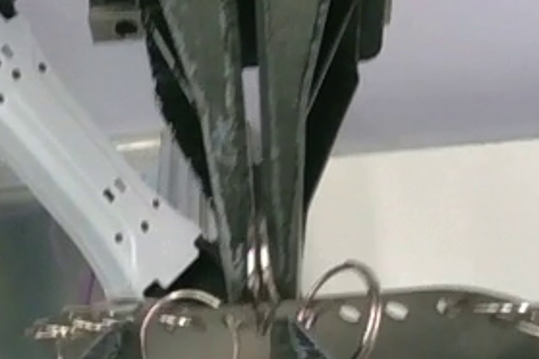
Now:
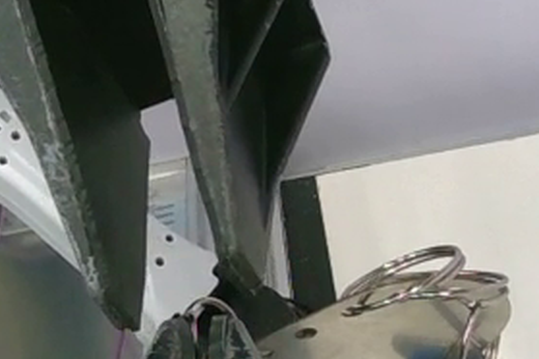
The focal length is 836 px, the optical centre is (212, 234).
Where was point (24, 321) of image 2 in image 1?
out of view
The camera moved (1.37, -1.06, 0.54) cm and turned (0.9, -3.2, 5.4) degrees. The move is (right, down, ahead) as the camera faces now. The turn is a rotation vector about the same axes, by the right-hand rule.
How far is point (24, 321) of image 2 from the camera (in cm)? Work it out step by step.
In image 1: out of view, so can't triangulate
Estimated depth ≈ 75.2 cm
